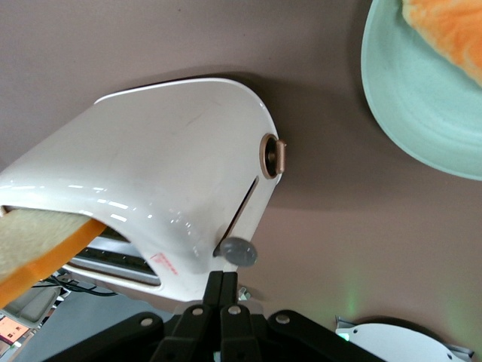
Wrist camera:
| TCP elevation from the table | 0.170m. |
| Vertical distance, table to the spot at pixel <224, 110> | 0.056m. |
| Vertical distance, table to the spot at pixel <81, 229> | 0.166m. |
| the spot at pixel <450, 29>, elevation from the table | 0.039m. |
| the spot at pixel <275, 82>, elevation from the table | 0.000m. |
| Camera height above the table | 0.237m. |
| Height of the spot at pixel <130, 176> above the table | 0.143m. |
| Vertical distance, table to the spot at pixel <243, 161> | 0.079m. |
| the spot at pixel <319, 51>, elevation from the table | 0.000m. |
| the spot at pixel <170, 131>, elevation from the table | 0.098m. |
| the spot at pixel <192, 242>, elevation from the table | 0.154m. |
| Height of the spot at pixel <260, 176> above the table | 0.067m. |
